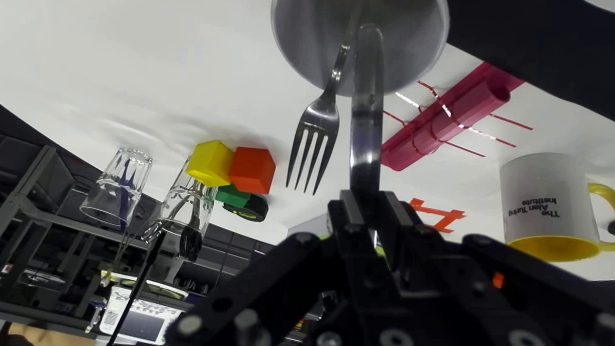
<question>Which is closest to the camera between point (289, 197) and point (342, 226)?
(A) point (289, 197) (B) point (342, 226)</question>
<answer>(B)</answer>
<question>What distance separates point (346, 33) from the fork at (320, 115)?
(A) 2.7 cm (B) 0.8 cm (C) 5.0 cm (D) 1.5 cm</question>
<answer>(C)</answer>
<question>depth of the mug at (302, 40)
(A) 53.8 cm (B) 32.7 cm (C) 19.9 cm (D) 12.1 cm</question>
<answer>(C)</answer>
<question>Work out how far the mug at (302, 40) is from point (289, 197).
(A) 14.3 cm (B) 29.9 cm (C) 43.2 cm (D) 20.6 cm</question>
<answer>(C)</answer>
